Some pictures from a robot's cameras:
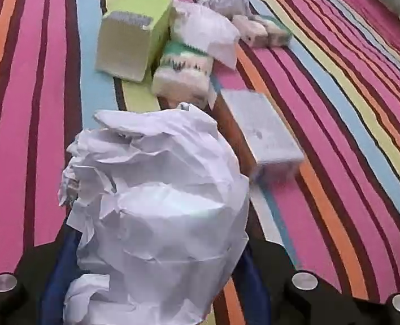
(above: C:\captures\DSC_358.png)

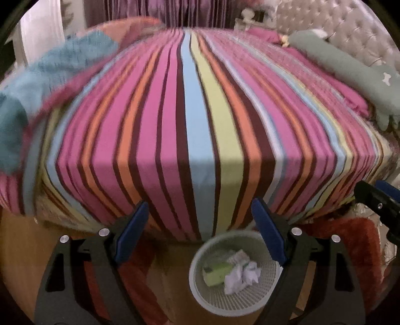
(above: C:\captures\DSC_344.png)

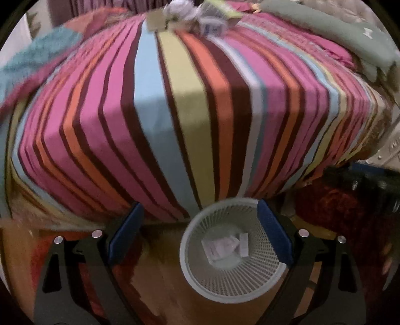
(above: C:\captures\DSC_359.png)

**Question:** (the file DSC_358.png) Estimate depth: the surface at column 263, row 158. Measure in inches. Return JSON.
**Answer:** {"answer_in": 10.0}

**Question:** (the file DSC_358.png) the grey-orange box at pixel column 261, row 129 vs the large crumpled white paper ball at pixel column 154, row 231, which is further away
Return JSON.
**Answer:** {"answer": "grey-orange box"}

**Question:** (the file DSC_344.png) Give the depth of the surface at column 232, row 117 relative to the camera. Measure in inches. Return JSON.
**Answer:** {"answer_in": 8.8}

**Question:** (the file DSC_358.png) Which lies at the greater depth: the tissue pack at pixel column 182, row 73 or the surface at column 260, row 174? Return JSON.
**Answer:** {"answer": "tissue pack at pixel column 182, row 73"}

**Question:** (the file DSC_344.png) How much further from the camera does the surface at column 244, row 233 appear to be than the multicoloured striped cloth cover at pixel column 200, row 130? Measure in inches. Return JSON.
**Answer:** {"answer_in": 6.3}

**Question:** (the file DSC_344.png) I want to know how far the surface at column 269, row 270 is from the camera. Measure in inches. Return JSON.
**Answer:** {"answer_in": 13.5}

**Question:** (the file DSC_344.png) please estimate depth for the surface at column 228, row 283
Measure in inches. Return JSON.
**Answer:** {"answer_in": 14.1}

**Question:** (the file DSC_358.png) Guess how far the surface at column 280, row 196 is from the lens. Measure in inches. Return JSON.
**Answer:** {"answer_in": 10.7}

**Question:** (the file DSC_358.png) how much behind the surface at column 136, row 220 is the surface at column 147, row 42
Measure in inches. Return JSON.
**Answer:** {"answer_in": 8.0}

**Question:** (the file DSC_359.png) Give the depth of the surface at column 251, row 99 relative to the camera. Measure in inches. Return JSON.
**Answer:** {"answer_in": 5.9}

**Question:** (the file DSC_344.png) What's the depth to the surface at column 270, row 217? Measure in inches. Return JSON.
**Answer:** {"answer_in": 3.3}

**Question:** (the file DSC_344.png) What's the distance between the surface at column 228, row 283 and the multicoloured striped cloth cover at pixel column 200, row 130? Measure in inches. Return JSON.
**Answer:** {"answer_in": 17.7}

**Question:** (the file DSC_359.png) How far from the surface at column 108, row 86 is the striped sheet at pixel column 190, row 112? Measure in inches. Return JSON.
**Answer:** {"answer_in": 4.0}

